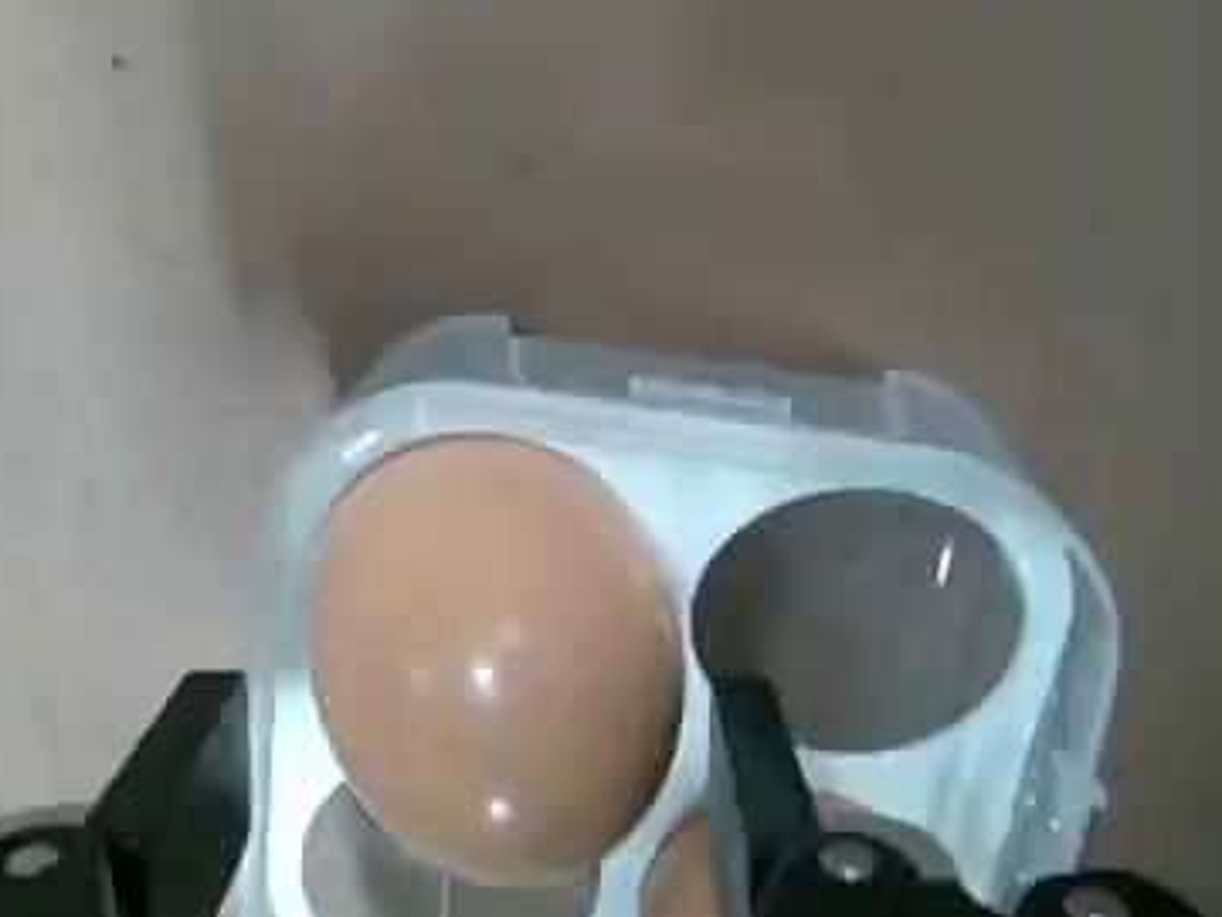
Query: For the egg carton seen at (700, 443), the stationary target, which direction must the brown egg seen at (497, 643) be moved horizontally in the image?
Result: Right
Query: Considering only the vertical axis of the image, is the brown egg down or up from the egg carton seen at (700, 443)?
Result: Down
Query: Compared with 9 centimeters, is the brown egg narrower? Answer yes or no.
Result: Yes
